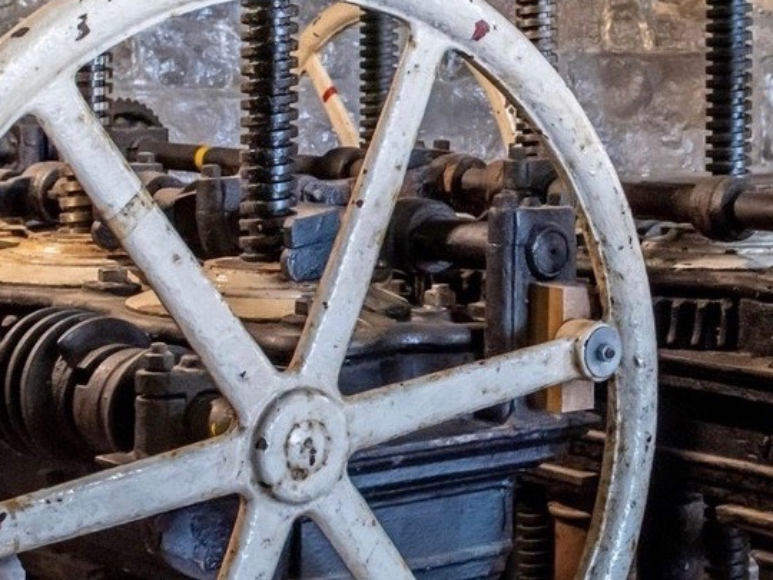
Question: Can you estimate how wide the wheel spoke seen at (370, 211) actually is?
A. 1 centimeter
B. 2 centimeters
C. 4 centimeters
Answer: C.

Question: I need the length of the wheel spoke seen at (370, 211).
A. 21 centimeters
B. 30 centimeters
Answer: B.

